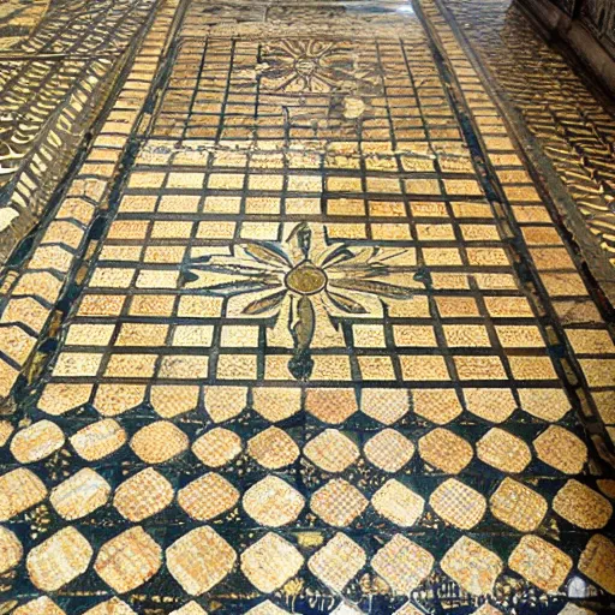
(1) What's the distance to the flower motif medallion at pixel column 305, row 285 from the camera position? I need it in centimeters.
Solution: 221 centimeters from the camera.
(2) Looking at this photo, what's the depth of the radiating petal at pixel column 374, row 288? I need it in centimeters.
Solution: Estimated at 221 centimeters.
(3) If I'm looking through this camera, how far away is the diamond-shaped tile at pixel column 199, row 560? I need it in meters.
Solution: 1.75 meters, roughly.
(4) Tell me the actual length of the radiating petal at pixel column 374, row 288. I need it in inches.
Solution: Roughly 8 inches at its longest.
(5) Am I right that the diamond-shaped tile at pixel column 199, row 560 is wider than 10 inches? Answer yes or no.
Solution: No
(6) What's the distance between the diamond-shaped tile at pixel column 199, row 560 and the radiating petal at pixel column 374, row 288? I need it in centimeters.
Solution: That's roughly 76 centimeters.
